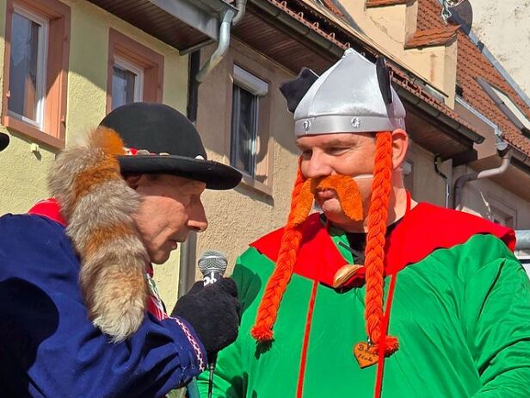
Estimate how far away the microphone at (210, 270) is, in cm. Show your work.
Edge pixels: (212, 250), (212, 283)
Actual size across the line of sight ≈ 7.3 cm
Size in the image = 283 - 250 = 33 px
Focal length ≈ 3090 px
Depth = focal length × actual size / size in the image = 3090 × 7.3 / 33 = 683.5 cm
